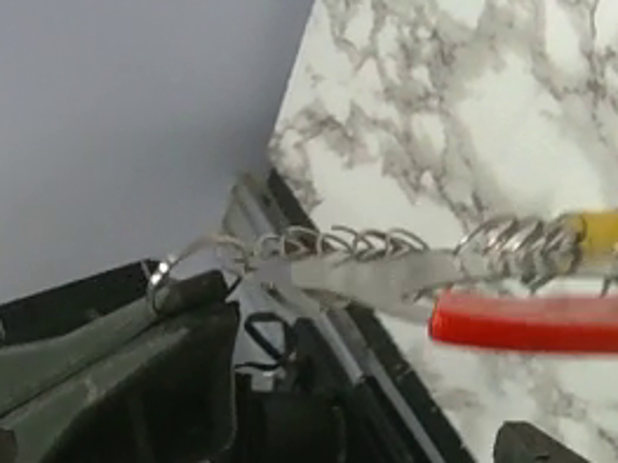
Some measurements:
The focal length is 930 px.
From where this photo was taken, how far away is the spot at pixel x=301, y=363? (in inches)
24.6 inches.
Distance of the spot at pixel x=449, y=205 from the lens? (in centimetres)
50.9 centimetres.
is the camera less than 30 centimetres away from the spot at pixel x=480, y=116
No.
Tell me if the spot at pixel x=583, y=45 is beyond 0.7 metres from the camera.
No.
